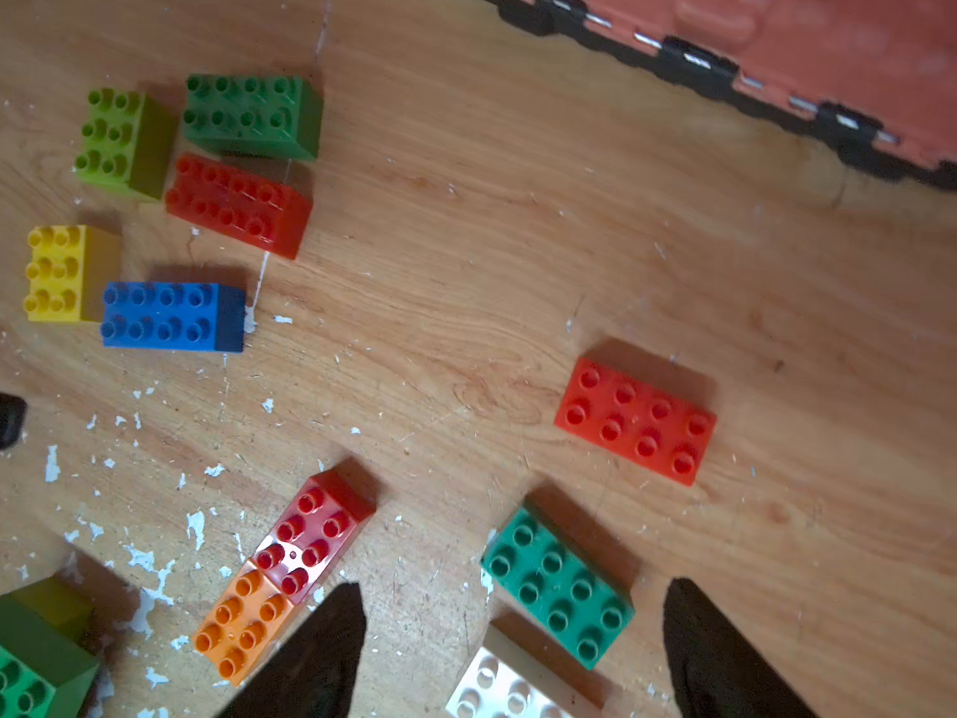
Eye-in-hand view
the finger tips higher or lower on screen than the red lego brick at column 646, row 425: Lower
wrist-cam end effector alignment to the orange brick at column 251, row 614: Left: 5.1in and down: 4.3in
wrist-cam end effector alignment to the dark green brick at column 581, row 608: Right: 1.1in and down: 3.4in
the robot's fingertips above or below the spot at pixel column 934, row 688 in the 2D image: Above
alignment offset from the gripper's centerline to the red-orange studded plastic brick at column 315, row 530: Left: 3.8in and down: 2.9in
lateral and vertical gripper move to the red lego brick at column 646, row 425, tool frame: Right: 2.2in and down: 0.8in
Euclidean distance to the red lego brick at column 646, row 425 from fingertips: 4.4in
